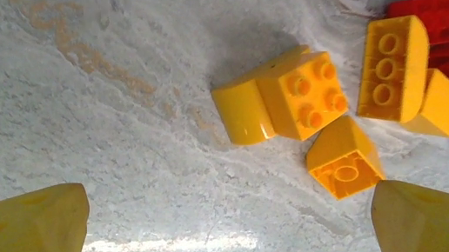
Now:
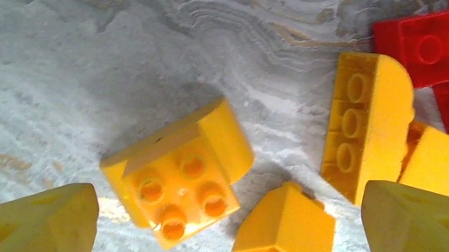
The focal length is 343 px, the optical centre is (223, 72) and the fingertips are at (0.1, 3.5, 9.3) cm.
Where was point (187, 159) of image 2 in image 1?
[324, 65]
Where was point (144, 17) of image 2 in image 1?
out of view
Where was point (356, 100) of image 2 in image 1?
[389, 52]
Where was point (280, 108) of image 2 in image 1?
[333, 59]
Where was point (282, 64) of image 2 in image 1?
[335, 26]
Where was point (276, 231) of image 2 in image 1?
[353, 140]
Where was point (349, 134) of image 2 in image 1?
[385, 76]
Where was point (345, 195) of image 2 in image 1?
[389, 119]
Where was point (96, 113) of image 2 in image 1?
[210, 48]
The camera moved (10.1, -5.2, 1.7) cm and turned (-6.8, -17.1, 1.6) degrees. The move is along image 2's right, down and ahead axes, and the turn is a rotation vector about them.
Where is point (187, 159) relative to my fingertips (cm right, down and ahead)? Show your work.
Same point in image 1: (324, 65)
Lens distortion: small
Corrected for the turn = (324, 65) rotated by (6.8, 17.1, -1.6) degrees = (451, 15)
Shift in x = 451 - 187 = 264 px
Pixels from centre = 451 - 223 = 228 px
Depth = (focal length × move right - pixels from centre × move ahead) / shift = (343 × 10.1 - 228 × 1.7) / 264 = (3464.3 - 387.6) / 264 = 3076.7 / 264 = 11.7 cm
Right of the camera = (x - centre x) × depth / focal length = (187 - 223) × 11.7 / 343 = -1.2 cm
Down from the camera = (y - centre y) × depth / focal length = (159 - 72) × 11.7 / 343 = 3.0 cm
From the fingertips = (right, down, depth) - fingertips = (-1.2, 3.0, 11.7) - (0.1, 3.5, 9.3) = (-1.3, -0.5, 2.4) cm
Between the fingers? no
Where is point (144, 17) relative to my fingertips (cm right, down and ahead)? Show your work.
Same point in image 1: out of view, so can't triangulate
Estimated depth ≈ 15.0 cm
Right of the camera = (x - centre x) × depth / focal length = (144 - 223) × 15.0 / 343 = -3.5 cm
Down from the camera = (y - centre y) × depth / focal length = (17 - 72) × 15.0 / 343 = -2.4 cm
From the fingertips = (right, down, depth) - fingertips = (-3.5, -2.4, 15.0) - (0.1, 3.5, 9.3) = (-3.6, -5.9, 5.7) cm
Between the fingers? no
